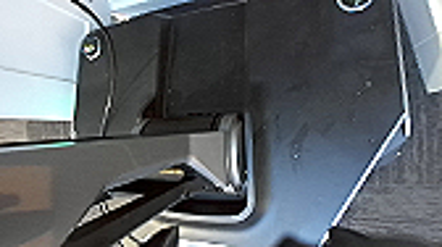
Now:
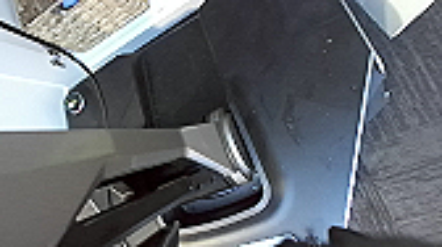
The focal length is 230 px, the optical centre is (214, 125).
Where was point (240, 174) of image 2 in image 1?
[231, 186]
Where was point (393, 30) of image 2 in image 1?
[434, 86]
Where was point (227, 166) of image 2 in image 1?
[221, 179]
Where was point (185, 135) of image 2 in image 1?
[192, 142]
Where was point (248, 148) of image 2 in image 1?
[247, 161]
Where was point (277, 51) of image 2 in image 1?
[312, 74]
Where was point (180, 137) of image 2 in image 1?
[187, 145]
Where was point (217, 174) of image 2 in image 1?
[210, 184]
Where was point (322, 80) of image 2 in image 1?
[344, 121]
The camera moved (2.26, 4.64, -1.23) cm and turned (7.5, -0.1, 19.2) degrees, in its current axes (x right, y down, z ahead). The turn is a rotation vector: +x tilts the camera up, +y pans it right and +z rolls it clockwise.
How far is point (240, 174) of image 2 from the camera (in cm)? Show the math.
In image 1: (231, 186)
Lens distortion: small
Without the rotation = (231, 186) rotated by (-7.5, 0.1, -19.2) degrees = (257, 209)
Disparity in y = 209 - 174 = 35 px
Pixels from centre = 209 - 125 = 84 px
Depth = (focal length · move down - pixels from centre · move ahead) / disparity = (230 · 4.64 - 84 · (-1.23)) / 35 = (1067.2 - (-103.32)) / 35 = 1170.52 / 35 = 33.4 cm
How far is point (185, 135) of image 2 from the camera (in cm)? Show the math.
In image 1: (192, 142)
Lens distortion: small
Without the rotation = (192, 142) rotated by (-7.5, 0.1, -19.2) degrees = (204, 179)
Disparity in y = 179 - 135 = 44 px
Pixels from centre = 179 - 125 = 54 px
Depth = (focal length · move down - pixels from centre · move ahead) / disparity = (230 · 4.64 - 54 · (-1.23)) / 44 = (1067.2 - (-66.42)) / 44 = 1133.62 / 44 = 25.8 cm
